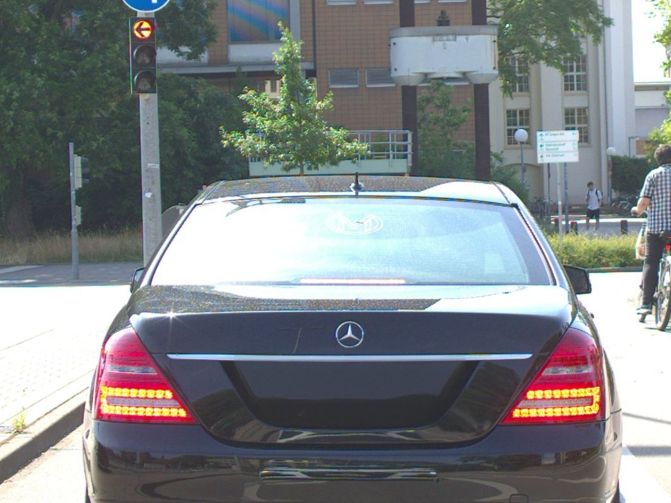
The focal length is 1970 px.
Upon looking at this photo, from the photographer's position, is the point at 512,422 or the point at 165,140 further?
the point at 165,140

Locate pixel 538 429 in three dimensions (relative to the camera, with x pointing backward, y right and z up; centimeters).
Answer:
(-603, 62, -54)

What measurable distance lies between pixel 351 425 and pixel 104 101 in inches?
2145

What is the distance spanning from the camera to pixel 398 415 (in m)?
6.02

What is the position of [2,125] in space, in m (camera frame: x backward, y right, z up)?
(-58.35, -9.78, 3.70)

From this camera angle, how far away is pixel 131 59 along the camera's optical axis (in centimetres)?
5984

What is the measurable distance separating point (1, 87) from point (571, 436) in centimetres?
5414

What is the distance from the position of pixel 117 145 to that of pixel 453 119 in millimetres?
17557

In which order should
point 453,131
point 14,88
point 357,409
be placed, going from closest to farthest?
point 357,409
point 14,88
point 453,131

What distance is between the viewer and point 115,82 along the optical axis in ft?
196

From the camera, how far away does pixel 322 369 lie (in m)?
6.04

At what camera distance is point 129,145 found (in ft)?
198

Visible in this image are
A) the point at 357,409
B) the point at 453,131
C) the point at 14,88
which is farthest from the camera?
the point at 453,131

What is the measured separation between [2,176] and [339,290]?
53882 mm

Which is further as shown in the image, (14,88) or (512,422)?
(14,88)

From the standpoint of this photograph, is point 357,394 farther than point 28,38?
No

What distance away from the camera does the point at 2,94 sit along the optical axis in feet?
192

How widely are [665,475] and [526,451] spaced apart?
440 centimetres

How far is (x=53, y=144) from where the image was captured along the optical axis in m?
59.3

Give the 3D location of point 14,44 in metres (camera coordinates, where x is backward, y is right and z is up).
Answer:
(-60.34, -9.78, 6.28)

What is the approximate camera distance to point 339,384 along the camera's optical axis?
6.07m

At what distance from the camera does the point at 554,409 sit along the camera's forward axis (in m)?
6.09

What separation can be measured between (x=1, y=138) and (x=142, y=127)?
4515 mm
